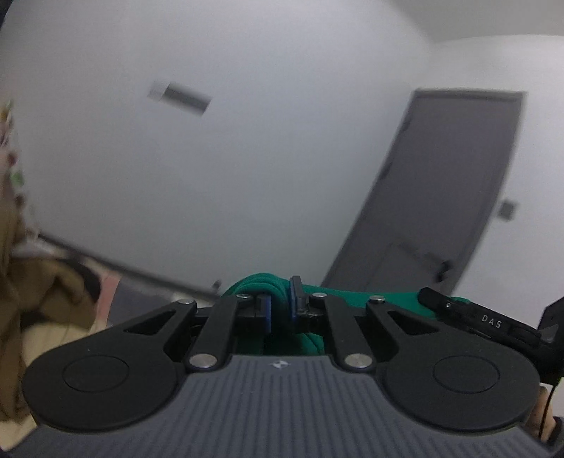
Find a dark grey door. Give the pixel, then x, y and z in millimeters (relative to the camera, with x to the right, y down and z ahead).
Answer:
(451, 183), at (1033, -252, 1357)

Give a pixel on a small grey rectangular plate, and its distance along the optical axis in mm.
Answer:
(181, 96), 1276 mm

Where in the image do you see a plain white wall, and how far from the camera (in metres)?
(246, 158), 1.553 metres

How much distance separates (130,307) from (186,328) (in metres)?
0.589

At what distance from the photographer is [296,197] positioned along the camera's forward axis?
5.795ft

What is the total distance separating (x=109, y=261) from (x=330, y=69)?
1.930m

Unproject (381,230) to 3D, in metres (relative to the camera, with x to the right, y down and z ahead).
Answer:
(0.704, 0.037, 1.774)

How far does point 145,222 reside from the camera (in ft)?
4.774

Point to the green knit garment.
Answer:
(259, 283)

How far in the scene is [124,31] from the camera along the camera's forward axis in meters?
0.975

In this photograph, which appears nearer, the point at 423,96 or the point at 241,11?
the point at 241,11

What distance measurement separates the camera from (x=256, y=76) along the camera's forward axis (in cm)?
137.7

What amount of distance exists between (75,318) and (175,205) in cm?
116.0

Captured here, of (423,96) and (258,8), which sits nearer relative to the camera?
(258,8)

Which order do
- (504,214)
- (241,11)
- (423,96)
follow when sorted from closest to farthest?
1. (504,214)
2. (241,11)
3. (423,96)

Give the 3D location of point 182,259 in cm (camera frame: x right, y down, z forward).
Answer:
(-65.3, 22.4, 163.1)

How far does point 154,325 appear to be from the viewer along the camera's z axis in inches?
3.14

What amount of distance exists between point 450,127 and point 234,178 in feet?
4.880

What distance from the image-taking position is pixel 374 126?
70.14 inches

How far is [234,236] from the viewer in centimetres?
171.0

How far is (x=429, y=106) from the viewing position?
5.369ft
